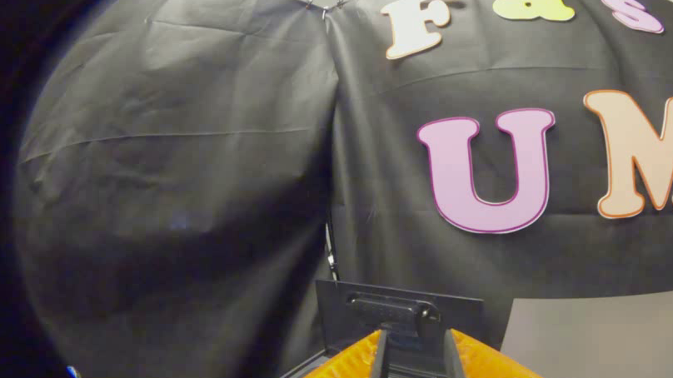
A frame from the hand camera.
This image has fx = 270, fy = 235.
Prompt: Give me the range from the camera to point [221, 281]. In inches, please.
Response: 20.8

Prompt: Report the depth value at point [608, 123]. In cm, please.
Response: 31.7

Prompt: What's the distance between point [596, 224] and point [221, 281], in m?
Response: 0.788

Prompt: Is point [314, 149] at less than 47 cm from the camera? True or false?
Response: false

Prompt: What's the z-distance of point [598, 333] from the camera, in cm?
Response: 17.4

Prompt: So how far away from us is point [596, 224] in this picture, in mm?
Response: 341

